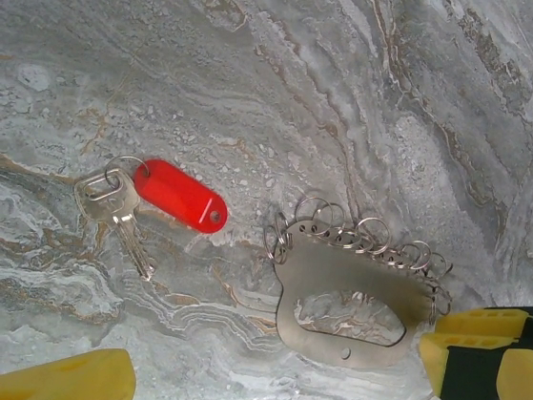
Input: Would at least one of these be false in the camera view: 'the key at [109, 205] is left of the gripper', 'the gripper is right of the key at [109, 205]'?
Output: No
Input: Would the red tag at [162, 185] have to move leftward in the picture to reach its centre?
Output: No
Input: If the key at [109, 205] slid sideways at a constant speed, which way, left or right, would get it out of the photo sooner?
Output: Left
